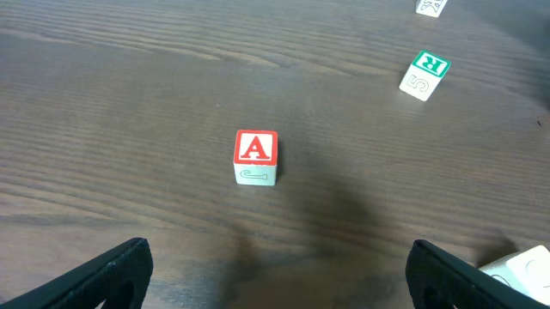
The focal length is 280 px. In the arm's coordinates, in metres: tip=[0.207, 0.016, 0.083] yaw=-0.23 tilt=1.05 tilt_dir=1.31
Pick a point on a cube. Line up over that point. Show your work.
Cube: pixel (520, 269)
Spot straight below the gripper: (267, 294)
Error right in the image: about 0.144 m
Error up in the image: about 0.010 m
Image right, in the arm's axes = (cos(yaw), sin(yaw)) = (cos(-0.23), sin(-0.23)) = (0.974, -0.228)
Image up, in the arm's axes = (-sin(yaw), cos(yaw)) = (0.228, 0.974)
Move = error right * image right + error up * image up = 0.144 * (0.974, -0.228) + 0.010 * (0.228, 0.974) = (0.143, -0.023) m
New position = tip + move = (0.207, 0.016) + (0.143, -0.023) = (0.350, -0.007) m
Distance to move = sqrt(0.143^2 + (-0.023)^2) = 0.145 m
Lined up to begin with (within 0.02 m)? 0.145 >= 0.02, so no
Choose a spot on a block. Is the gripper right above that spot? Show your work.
Block: pixel (254, 157)
Spot straight below the gripper: (267, 294)
Error right in the image: about -0.012 m
Error up in the image: about 0.081 m
Image right, in the arm's axes = (cos(yaw), sin(yaw)) = (cos(-0.23), sin(-0.23)) = (0.974, -0.228)
Image up, in the arm's axes = (-sin(yaw), cos(yaw)) = (0.228, 0.974)
Move = error right * image right + error up * image up = -0.012 * (0.974, -0.228) + 0.081 * (0.228, 0.974) = (0.007, 0.082) m
New position = tip + move = (0.207, 0.016) + (0.007, 0.082) = (0.214, 0.098) m
Distance to move = sqrt(0.007^2 + 0.082^2) = 0.082 m
Lined up (within 0.02 m)? 0.082 >= 0.02, so no
